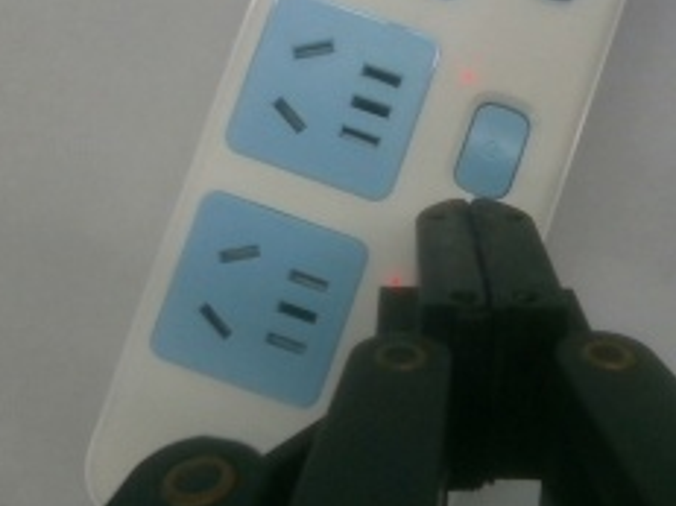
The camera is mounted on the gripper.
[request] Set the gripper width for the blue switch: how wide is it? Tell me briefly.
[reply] For the blue switch, the width is 1.1 cm.
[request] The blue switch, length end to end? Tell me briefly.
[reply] The true length of the blue switch, not its pixel size, is 1.8 cm.
